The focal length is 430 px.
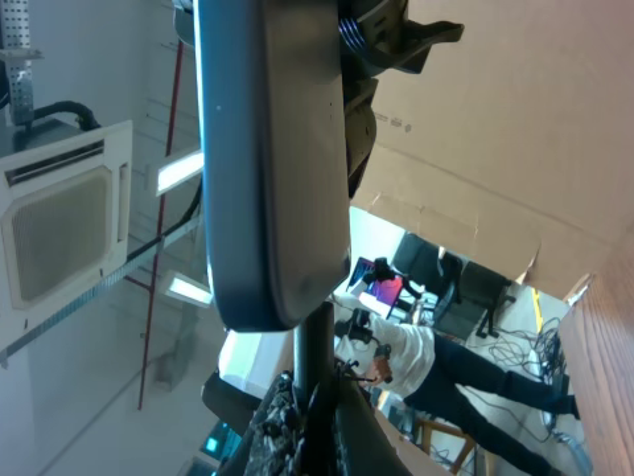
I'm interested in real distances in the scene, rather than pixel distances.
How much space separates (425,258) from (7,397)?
9.815 feet

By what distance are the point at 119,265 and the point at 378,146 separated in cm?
207.4

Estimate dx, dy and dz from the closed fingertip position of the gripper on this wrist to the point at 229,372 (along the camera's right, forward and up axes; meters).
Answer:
(-0.071, 0.245, -0.071)

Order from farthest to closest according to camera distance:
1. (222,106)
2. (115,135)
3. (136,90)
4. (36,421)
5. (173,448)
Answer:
(173,448) > (36,421) > (136,90) > (115,135) > (222,106)

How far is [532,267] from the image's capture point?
83.3 cm

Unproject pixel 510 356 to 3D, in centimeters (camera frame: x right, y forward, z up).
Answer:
(127.9, 279.0, -78.0)

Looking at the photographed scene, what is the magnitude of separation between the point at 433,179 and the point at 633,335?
1.334ft

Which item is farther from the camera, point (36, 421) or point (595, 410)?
point (36, 421)

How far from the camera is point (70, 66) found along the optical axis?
84.92 inches

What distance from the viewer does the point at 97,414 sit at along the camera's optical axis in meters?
3.76

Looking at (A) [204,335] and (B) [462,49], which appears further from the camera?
(A) [204,335]

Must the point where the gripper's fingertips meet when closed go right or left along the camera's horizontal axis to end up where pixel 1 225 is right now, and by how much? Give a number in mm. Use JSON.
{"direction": "left", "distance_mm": 1219}

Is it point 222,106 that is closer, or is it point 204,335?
point 222,106

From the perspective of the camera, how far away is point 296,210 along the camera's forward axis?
0.198 feet

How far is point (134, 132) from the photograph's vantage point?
2.74m

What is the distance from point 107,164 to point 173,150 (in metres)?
1.06

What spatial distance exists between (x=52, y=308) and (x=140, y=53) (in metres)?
1.51

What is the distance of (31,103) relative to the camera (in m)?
1.77

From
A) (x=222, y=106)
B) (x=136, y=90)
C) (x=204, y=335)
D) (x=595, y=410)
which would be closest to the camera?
(x=222, y=106)

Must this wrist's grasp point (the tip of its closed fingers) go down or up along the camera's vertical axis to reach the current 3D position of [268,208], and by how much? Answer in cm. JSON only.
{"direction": "up", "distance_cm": 3.8}

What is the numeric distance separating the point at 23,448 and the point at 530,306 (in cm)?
367.8

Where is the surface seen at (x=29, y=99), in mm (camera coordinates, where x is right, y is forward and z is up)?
(-1171, 1757, 564)

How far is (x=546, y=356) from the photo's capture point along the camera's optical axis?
93.43 inches

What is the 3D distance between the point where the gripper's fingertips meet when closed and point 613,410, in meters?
0.70

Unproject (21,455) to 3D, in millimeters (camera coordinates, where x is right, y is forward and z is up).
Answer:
(-2082, 3053, -1535)

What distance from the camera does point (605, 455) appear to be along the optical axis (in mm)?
583

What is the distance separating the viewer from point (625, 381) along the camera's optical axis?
0.61 m
